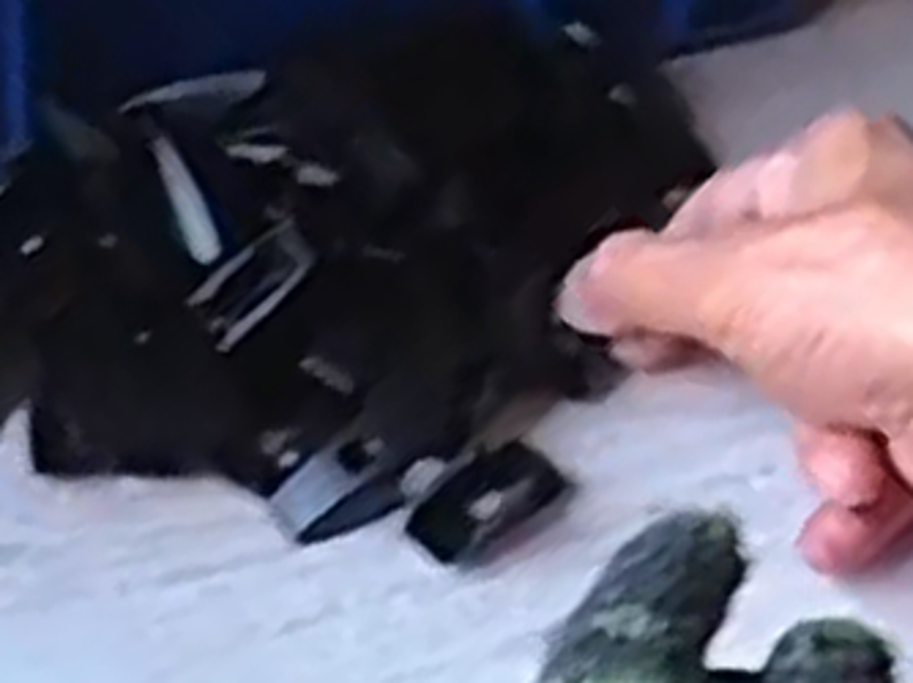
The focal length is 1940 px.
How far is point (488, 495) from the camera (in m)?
0.432
